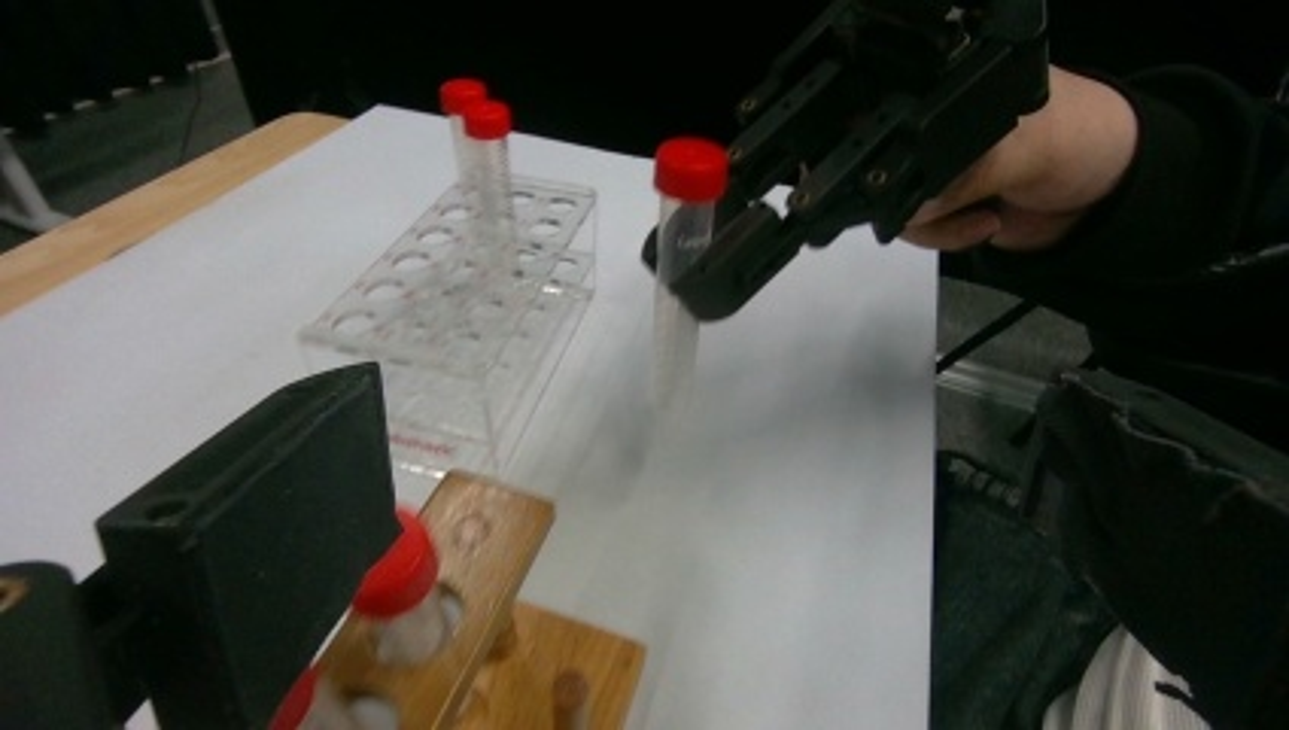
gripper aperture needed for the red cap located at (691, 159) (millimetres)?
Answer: 19 mm.
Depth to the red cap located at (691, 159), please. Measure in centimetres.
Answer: 18.7 cm.
